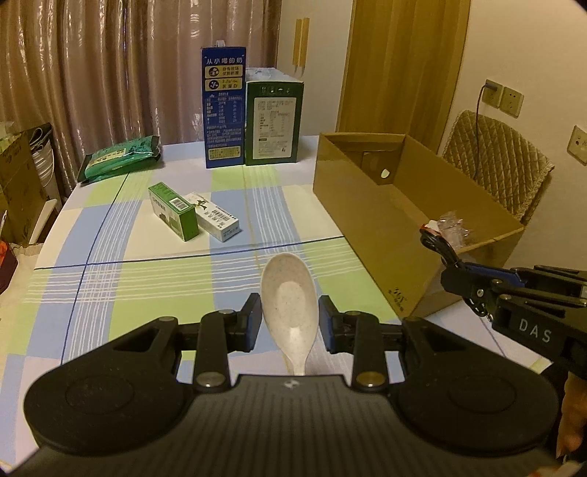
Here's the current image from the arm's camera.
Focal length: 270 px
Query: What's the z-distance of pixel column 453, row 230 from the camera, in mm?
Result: 397
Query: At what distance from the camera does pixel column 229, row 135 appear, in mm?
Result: 574
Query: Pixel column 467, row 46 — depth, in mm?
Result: 696
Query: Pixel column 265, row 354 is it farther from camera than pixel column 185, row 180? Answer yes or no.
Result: No
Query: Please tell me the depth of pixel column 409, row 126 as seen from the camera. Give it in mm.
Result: 893
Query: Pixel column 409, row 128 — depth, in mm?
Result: 901
